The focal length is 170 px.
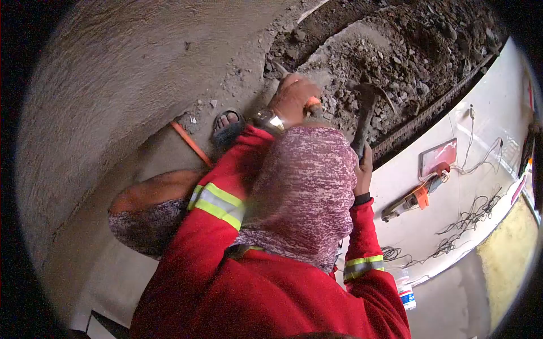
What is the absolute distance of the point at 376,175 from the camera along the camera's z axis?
0.541 meters

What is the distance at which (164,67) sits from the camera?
18.6cm

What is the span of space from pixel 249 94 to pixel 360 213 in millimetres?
453

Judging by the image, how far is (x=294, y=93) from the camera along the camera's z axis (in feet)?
1.087

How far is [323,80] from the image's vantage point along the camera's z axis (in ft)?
1.442

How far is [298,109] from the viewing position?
1.131ft

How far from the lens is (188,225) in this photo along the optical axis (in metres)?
0.251

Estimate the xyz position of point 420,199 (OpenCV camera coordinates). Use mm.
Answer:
(552, 116, 519)

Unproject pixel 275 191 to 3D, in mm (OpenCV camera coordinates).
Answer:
(-8, 28, 228)

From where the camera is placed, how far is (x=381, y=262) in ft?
1.075

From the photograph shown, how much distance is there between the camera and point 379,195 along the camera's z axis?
58.5cm

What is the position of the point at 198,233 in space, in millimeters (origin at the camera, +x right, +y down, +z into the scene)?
(-137, 105, 253)

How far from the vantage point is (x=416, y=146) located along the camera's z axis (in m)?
0.454
